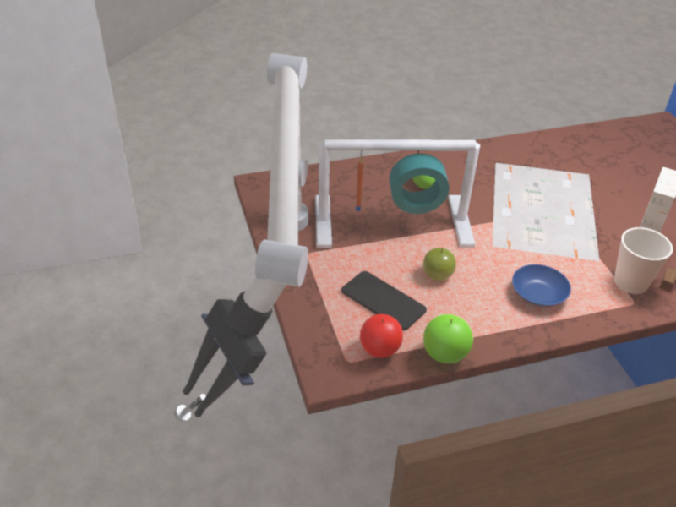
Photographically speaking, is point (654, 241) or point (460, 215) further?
point (460, 215)

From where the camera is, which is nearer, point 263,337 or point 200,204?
point 263,337

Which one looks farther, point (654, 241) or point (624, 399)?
point (654, 241)

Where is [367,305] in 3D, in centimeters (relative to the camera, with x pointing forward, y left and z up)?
(134.9, -5.5, -9.4)

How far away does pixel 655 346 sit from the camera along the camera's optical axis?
2126 mm

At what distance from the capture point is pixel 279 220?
3.288ft

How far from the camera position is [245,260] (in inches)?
102.93

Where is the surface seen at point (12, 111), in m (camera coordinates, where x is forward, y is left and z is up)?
(2.152, 0.945, 0.413)

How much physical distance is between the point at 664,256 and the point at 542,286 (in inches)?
8.88

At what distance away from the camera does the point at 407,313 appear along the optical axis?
1337 millimetres

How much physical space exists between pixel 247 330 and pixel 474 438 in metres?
0.405

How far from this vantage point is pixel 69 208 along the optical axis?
2.424 meters

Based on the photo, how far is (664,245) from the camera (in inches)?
54.09

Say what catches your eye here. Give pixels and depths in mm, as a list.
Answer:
- bowl (541, 285): 1407 mm
- bolt (184, 411): 1084 mm
- cup (639, 268): 1349 mm

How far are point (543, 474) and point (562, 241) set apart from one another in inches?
32.94

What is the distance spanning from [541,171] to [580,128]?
0.236 metres

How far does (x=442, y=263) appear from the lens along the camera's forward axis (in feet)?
4.510

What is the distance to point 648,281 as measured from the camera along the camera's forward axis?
4.517 feet
